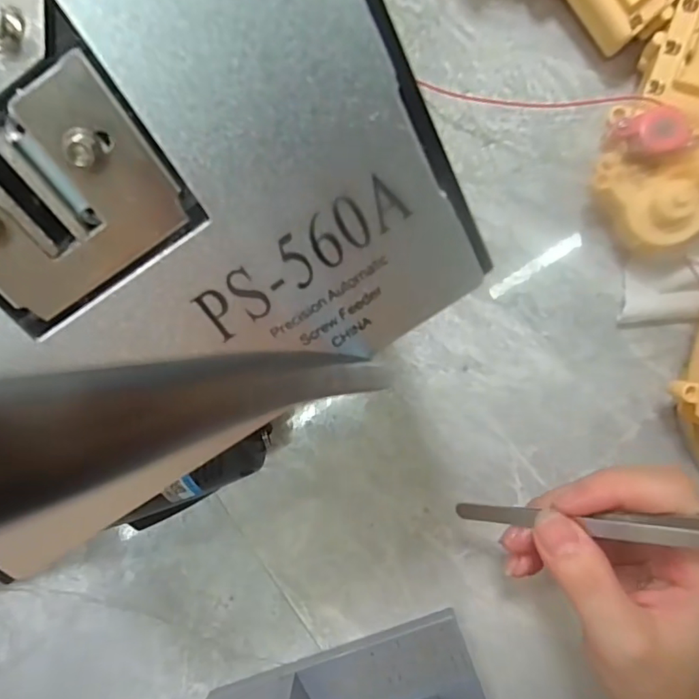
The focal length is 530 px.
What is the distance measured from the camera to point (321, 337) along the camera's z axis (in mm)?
106

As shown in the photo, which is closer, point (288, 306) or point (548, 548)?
point (288, 306)

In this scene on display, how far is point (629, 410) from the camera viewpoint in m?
0.26

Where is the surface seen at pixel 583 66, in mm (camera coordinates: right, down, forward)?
(110, -130, 270)

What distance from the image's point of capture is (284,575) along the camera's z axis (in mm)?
267

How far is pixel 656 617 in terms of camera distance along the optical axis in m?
0.18

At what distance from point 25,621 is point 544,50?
392mm

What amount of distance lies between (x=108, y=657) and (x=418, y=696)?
16.8cm

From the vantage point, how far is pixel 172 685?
10.47 inches

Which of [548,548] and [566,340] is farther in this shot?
[566,340]

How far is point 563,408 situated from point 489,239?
0.300ft

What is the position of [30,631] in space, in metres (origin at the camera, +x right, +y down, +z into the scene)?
(-0.173, 0.154, 0.269)

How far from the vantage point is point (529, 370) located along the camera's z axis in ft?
0.88

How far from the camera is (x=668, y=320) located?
26.2 centimetres

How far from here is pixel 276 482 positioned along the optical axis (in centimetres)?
26.8

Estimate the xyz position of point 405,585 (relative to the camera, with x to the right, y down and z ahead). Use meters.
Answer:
(0.029, 0.125, 0.264)

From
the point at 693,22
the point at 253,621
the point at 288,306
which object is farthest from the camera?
the point at 253,621

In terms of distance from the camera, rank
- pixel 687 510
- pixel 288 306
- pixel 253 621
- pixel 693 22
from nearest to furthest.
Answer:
pixel 288 306 < pixel 687 510 < pixel 693 22 < pixel 253 621

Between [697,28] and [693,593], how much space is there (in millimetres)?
225

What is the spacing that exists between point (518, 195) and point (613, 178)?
4.2 cm

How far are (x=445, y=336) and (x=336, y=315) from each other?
0.17 metres

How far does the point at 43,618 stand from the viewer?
0.27 m

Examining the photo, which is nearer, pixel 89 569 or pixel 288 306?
pixel 288 306
